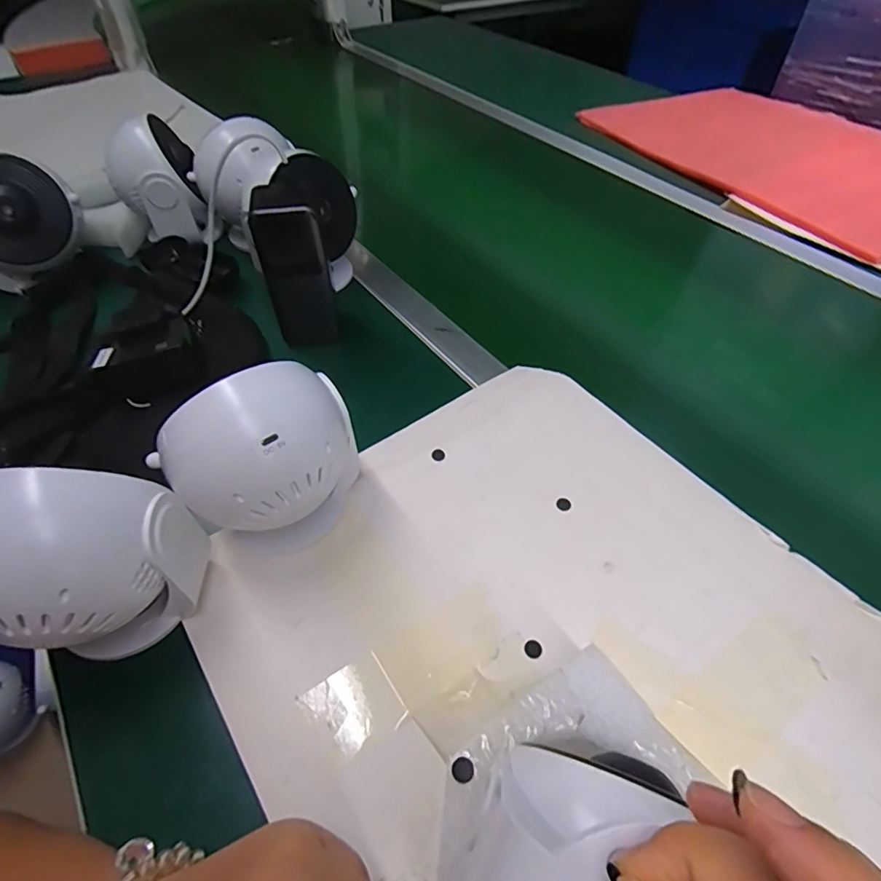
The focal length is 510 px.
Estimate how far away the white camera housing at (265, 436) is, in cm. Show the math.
Edge pixels: (179, 498), (339, 392)
True span ≈ 12.0 cm
Apparent span = √((339 − 179)² + (498 − 392)²) = 192 px
Depth = focal length × true span ÷ apparent span = 510 × 12.0 ÷ 192 = 31.9 cm
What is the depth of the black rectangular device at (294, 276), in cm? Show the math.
Edge pixels: (278, 206), (314, 346)
True span ≈ 12.4 cm
Apparent span = √((314 − 278)² + (346 − 206)²) = 145 px
Depth = focal length × true span ÷ apparent span = 510 × 12.4 ÷ 145 = 43.6 cm
